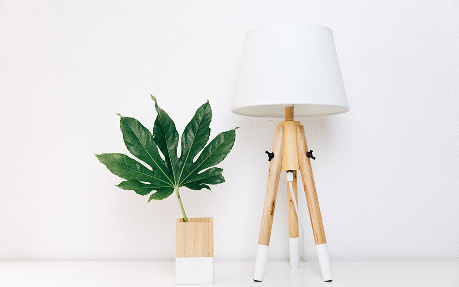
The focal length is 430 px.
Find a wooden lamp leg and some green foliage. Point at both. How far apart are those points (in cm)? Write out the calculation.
Wooden lamp leg: pixel (270, 204), depth ≈ 76.7 cm
Green foliage: pixel (168, 148), depth ≈ 77.7 cm
Difference in the image plane ≈ 21.0 cm
Depth difference = 77.7 - 76.7 = 1.0 cm
Straight-line distance = √(difference in the image plane² + depth difference²) = √(21.0² + 1.0²) = 21.0 cm
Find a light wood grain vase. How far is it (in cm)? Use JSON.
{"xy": [194, 251], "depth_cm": 75.3}
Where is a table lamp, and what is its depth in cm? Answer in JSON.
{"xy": [281, 93], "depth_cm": 69.9}
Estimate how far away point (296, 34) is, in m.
0.714
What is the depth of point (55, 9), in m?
0.957
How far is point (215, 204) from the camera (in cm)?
93.1
